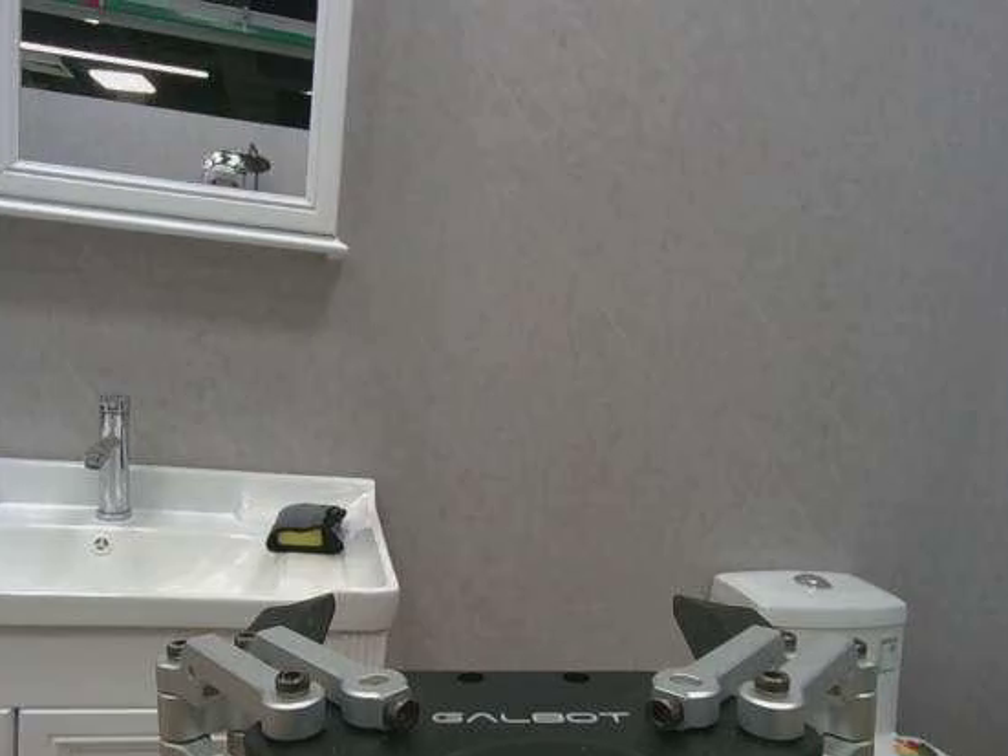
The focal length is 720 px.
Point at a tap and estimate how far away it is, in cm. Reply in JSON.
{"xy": [107, 456], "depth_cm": 99.8}
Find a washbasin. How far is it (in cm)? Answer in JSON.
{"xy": [0, 540], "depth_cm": 100.9}
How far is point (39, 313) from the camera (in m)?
1.090
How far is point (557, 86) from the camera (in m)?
1.193
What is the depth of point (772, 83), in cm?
126.3
